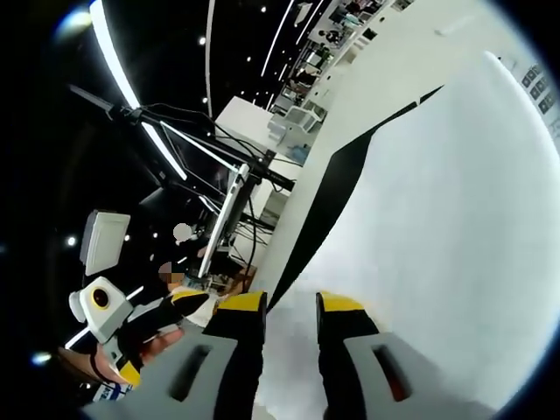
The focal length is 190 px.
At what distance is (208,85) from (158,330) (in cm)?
403.3

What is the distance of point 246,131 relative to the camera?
3954 mm

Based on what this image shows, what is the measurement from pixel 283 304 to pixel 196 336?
161 mm

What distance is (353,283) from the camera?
0.386 feet

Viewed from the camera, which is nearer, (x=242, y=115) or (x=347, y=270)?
(x=347, y=270)

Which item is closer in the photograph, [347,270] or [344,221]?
[347,270]

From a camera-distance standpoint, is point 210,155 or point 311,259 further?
point 210,155

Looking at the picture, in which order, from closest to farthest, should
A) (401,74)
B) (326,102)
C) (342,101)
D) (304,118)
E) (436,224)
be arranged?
(436,224) → (401,74) → (342,101) → (326,102) → (304,118)

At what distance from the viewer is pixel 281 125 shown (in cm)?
335.6

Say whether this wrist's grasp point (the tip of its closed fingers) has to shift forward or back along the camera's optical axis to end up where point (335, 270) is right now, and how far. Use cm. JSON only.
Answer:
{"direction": "forward", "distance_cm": 2.1}

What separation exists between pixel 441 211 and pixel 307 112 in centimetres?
310.4

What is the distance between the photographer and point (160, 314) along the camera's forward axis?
15.3 cm

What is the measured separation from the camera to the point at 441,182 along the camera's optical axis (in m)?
0.078

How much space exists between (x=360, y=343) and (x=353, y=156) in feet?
0.695

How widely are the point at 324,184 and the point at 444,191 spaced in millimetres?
203

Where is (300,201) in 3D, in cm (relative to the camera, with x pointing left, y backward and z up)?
(-2.4, -34.7, 2.3)

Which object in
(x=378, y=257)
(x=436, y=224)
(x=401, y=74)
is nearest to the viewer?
(x=436, y=224)

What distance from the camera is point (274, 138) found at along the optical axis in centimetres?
398.5

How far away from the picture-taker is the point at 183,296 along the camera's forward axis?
169 mm

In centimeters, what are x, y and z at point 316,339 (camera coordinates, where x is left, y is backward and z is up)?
(-2.2, -11.8, -9.7)

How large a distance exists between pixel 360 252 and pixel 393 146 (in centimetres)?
10.0

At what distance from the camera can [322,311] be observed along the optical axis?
92 mm

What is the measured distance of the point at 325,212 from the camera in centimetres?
22.2

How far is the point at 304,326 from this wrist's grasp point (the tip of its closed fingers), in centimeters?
4.4

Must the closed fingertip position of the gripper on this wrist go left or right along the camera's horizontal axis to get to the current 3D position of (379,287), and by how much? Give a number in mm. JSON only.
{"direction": "right", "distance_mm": 50}

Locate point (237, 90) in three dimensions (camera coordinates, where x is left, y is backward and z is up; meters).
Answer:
(1.342, -4.020, 3.295)

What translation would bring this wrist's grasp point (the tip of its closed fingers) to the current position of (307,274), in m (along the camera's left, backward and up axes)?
(-0.017, -0.063, -0.002)
